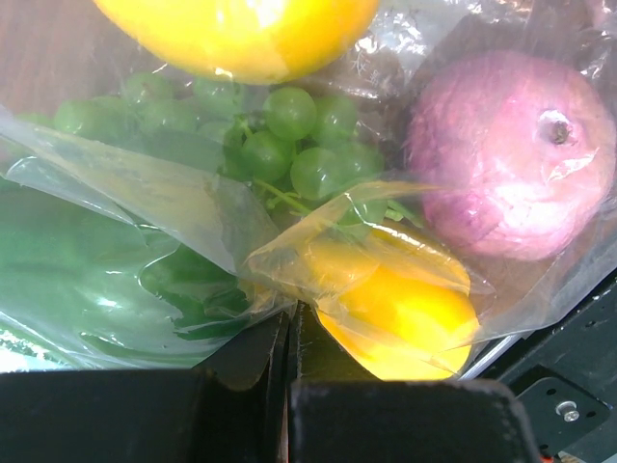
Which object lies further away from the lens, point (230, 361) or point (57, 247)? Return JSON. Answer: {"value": "point (57, 247)"}
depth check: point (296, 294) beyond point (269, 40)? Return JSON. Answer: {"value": true}
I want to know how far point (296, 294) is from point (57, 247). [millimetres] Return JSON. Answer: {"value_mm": 71}
